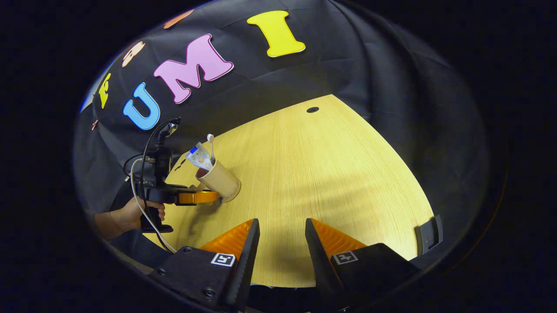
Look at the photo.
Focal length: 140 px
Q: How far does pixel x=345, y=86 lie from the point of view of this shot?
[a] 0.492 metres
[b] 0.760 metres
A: a
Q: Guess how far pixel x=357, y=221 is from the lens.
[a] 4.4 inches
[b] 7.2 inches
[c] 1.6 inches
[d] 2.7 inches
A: b
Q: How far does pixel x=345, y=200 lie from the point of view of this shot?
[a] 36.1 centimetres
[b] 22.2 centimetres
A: b
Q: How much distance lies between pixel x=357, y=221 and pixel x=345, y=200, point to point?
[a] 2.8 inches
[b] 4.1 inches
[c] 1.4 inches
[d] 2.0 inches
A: d
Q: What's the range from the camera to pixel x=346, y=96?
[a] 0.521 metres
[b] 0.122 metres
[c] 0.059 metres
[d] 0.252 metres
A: a
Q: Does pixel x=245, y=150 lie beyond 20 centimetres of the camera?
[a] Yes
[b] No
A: a
